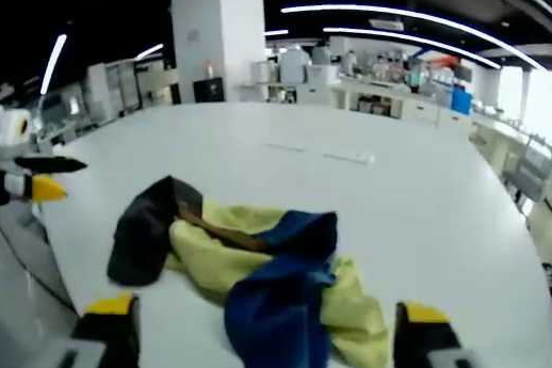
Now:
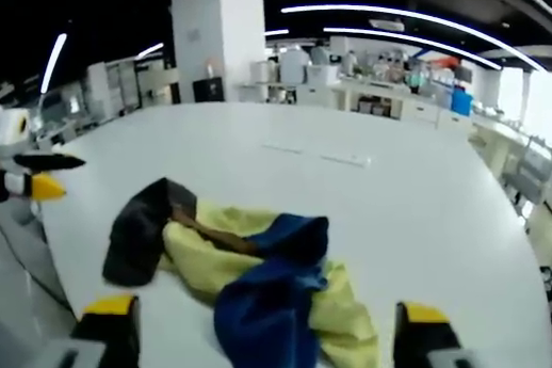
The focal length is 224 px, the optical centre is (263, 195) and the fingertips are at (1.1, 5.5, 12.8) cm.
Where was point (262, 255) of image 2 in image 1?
[272, 252]
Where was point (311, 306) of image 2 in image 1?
[322, 302]
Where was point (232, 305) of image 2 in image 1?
[243, 303]
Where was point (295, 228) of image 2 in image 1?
[303, 225]
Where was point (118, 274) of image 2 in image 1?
[123, 274]
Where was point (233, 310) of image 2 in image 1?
[244, 308]
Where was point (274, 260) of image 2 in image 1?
[284, 257]
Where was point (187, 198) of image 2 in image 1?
[192, 197]
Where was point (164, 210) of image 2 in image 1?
[170, 208]
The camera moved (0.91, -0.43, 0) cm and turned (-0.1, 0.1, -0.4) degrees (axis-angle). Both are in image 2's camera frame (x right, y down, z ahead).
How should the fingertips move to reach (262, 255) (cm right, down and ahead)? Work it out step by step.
Same point in image 1: (272, 252)
Lens distortion: small
With the camera's turn undone = (272, 252) rotated by (0.1, -0.1, 0.4) degrees = (271, 252)
Shift in x = 271 - 262 = 9 px, too small to triangulate
Depth ≈ 23.8 cm
Right of the camera = (x - centre x) × depth / focal length = (262 - 263) × 23.8 / 224 = -0.1 cm
Down from the camera = (y - centre y) × depth / focal length = (255 - 195) × 23.8 / 224 = 6.4 cm
From the fingertips = (right, down, depth) - fingertips = (-0.1, 6.4, 23.8) - (1.1, 5.5, 12.8) = (-1.2, 0.9, 11.0) cm
Is that point where the fingertips would close? no
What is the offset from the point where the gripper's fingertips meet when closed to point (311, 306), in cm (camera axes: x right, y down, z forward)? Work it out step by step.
Same point in image 1: (322, 302)
Lens distortion: too large to triangulate
Depth ≈ 18.7 cm
Right of the camera ≈ 4.5 cm
Down from the camera ≈ 10.3 cm
From the fingertips = (right, down, depth) - fingertips = (4.5, 10.3, 18.7) - (1.1, 5.5, 12.8) = (3.4, 4.8, 5.9) cm
Is that point where the fingertips would close? no
